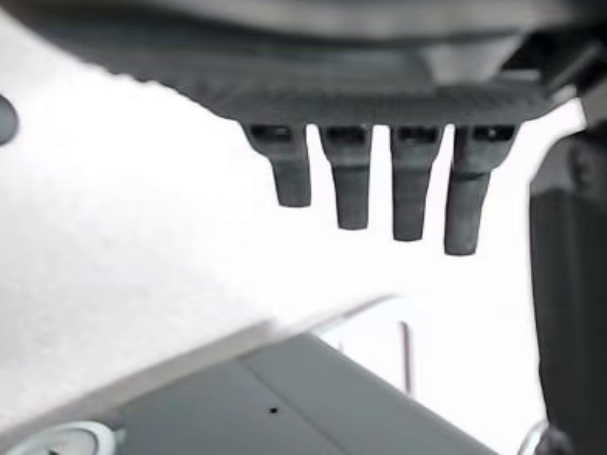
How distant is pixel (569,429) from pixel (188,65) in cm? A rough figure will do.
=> 9 cm
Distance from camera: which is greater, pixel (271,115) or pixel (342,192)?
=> Pixel (342,192)
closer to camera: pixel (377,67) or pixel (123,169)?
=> Pixel (377,67)
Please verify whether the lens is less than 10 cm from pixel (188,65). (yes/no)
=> Yes
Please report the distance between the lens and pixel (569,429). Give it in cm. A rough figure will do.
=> 8 cm
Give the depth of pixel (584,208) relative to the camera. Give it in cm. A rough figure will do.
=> 6 cm
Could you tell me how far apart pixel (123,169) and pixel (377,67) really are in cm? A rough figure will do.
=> 55 cm
